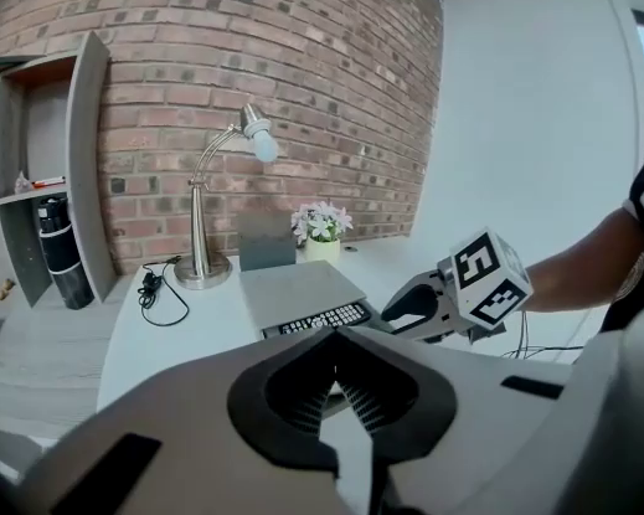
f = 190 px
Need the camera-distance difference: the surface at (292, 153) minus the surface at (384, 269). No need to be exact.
Depth difference is -104 millimetres.

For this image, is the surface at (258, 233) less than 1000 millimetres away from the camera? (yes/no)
Yes

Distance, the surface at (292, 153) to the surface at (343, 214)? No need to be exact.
My estimate is 257 millimetres.

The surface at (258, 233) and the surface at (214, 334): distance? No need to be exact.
Close to 305 millimetres.

